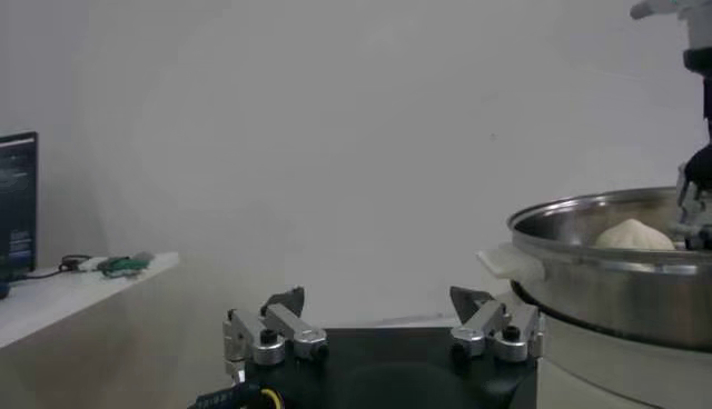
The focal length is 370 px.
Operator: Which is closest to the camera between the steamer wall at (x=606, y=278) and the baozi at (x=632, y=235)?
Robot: the steamer wall
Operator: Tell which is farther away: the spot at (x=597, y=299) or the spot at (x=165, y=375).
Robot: the spot at (x=165, y=375)
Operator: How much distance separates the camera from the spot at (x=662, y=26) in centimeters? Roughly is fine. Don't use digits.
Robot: fifty-nine centimetres
